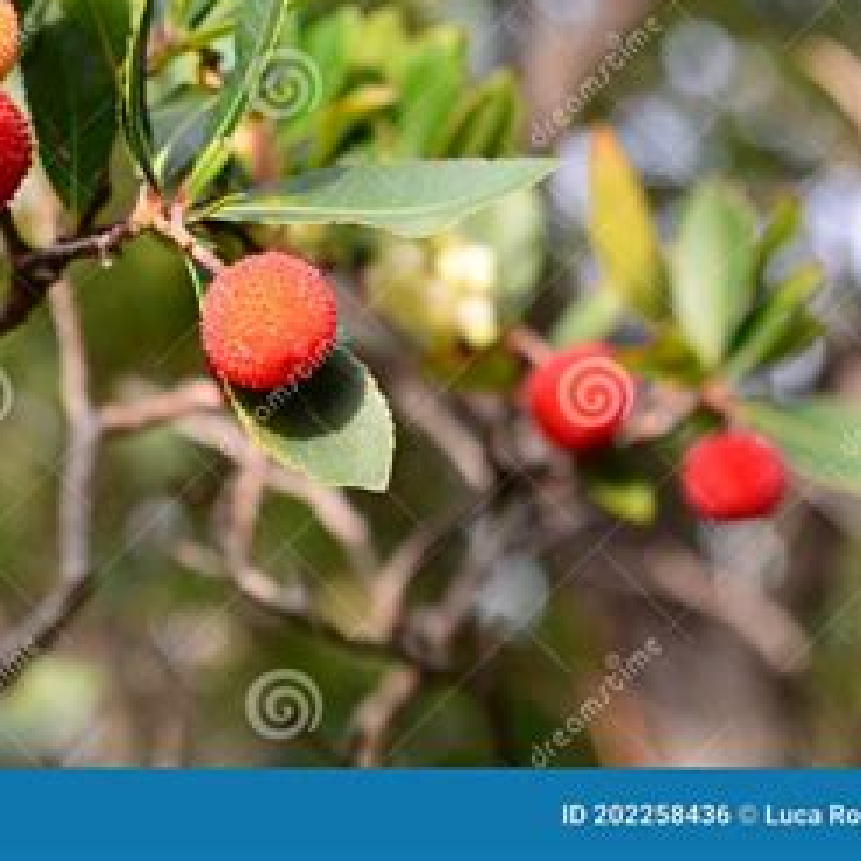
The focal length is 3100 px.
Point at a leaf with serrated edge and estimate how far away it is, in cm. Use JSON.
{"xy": [386, 194], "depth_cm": 49.6}
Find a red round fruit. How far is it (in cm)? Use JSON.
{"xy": [267, 323], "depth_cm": 47.3}
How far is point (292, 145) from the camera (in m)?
0.653
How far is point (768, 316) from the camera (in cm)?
69.6
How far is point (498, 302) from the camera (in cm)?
73.5
